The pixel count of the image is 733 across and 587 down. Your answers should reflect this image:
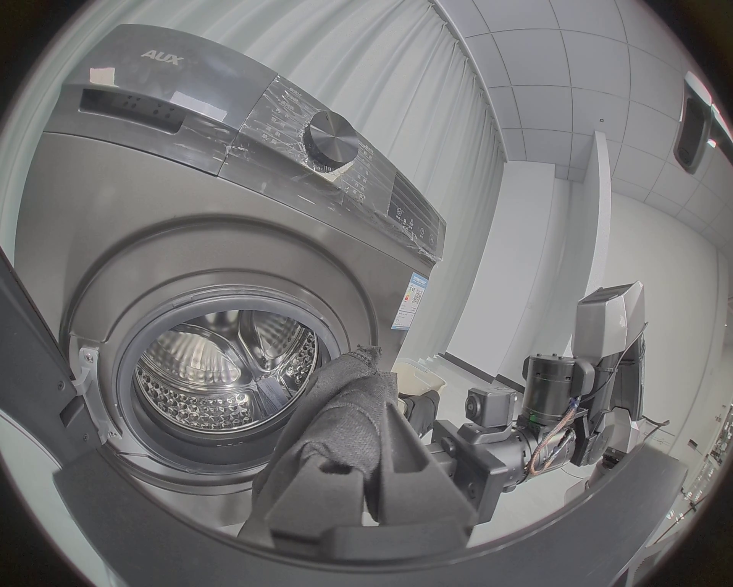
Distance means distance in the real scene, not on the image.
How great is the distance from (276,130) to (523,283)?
267.2cm

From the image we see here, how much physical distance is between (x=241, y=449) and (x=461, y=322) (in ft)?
8.21

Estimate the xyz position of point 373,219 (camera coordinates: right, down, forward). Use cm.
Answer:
(1.0, -9.4, 24.5)

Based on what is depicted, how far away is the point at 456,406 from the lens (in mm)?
1299

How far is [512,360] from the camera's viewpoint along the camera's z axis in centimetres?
196.8

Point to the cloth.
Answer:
(343, 412)

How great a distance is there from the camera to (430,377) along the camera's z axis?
0.88 meters

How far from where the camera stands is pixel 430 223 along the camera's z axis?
1.104 feet

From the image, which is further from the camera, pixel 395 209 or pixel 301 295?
pixel 395 209

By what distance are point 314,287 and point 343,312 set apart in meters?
0.06

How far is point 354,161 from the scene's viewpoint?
0.661ft

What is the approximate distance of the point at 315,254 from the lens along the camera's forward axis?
222 mm

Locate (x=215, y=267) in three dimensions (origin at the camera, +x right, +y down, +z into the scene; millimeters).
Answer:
(-143, -24, 159)

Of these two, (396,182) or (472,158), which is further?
(472,158)

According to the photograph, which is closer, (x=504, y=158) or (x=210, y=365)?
(x=210, y=365)

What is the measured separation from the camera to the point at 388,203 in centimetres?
25.2

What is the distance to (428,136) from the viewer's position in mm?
1007

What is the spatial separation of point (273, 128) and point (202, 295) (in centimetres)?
16.5
